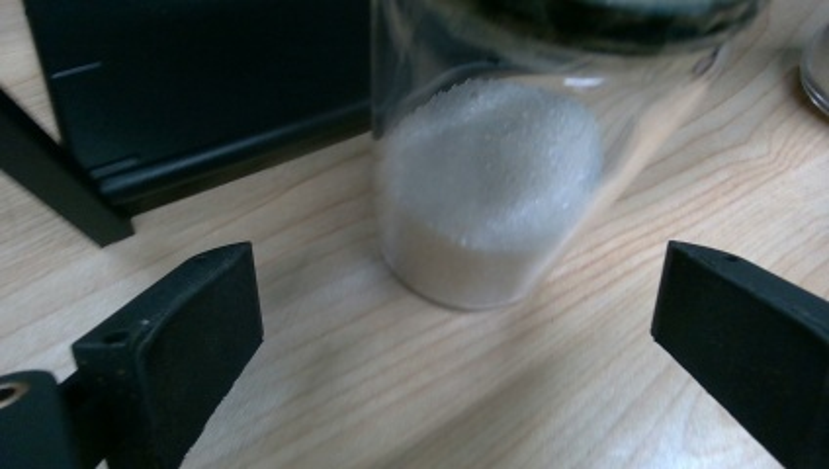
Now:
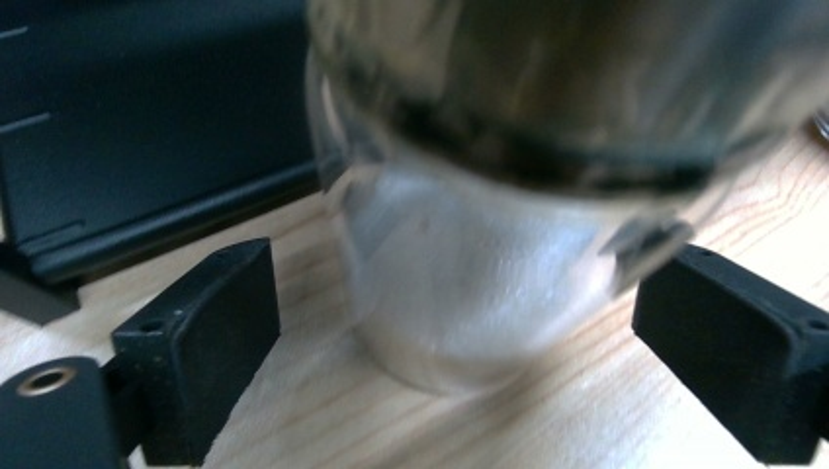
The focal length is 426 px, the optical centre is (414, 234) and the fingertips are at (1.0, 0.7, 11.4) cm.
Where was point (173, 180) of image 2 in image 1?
[218, 120]
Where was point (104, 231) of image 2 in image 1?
[159, 161]
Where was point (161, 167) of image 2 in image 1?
[207, 107]
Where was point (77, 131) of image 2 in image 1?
[129, 75]
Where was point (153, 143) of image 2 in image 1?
[199, 87]
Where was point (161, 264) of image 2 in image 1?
[205, 198]
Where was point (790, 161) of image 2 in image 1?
[780, 124]
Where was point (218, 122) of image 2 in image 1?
[257, 70]
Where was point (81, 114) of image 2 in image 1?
[132, 60]
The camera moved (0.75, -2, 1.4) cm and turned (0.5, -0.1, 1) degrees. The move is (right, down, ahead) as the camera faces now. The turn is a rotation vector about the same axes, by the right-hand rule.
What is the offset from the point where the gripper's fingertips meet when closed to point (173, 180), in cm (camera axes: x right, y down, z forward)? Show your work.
Same point in image 1: (218, 120)
Lens distortion: small
Without the rotation = (218, 120) rotated by (-0.5, 0.1, -1) degrees = (217, 127)
Parallax in y = 127 - 180 = -53 px
Pixels from centre = 127 - 234 = -107 px
Depth = (focal length × move down - pixels from centre × move ahead) / parallax = (426 × (-2) - (-107) × 1.4) / (-53) = (-852 - (-149.8)) / (-53) = -702.2 / (-53) = 13.2 cm
Right of the camera = (x - centre x) × depth / focal length = (173 - 414) × 13.2 / 426 = -7.5 cm
Down from the camera = (y - centre y) × depth / focal length = (180 - 234) × 13.2 / 426 = -1.7 cm
Offset = (right, down, depth) - fingertips = (-7.5, -1.7, 13.2) - (1.0, 0.7, 11.4) = (-8.5, -2.4, 1.8) cm
Would the fingertips close on that exact spot? no
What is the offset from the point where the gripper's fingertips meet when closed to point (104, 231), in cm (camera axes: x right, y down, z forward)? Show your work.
Same point in image 1: (159, 161)
Lens distortion: small
Without the rotation = (159, 161) rotated by (-0.5, 0.1, -1) degrees = (159, 169)
Parallax in y = 169 - 231 = -62 px
Pixels from centre = 169 - 234 = -65 px
Depth = (focal length × move down - pixels from centre × move ahead) / parallax = (426 × (-2) - (-65) × 1.4) / (-62) = (-852 - (-91)) / (-62) = -761 / (-62) = 12.3 cm
Right of the camera = (x - centre x) × depth / focal length = (104 - 414) × 12.3 / 426 = -9.0 cm
Down from the camera = (y - centre y) × depth / focal length = (231 - 234) × 12.3 / 426 = -0.1 cm
Offset = (right, down, depth) - fingertips = (-9.0, -0.1, 12.3) - (1.0, 0.7, 11.4) = (-10.0, -0.8, 0.9) cm
Would the fingertips close on that exact spot? no
